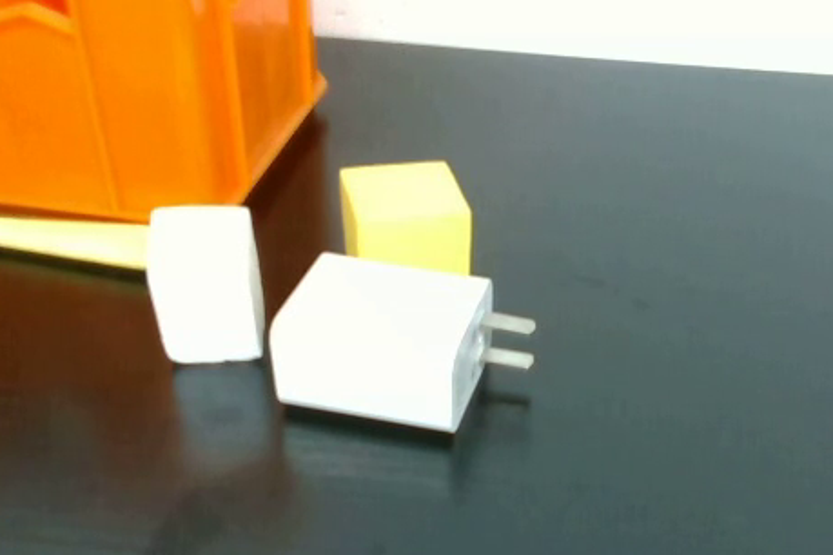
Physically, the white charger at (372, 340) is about 9 cm in length.
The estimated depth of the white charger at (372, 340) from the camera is 37 cm.
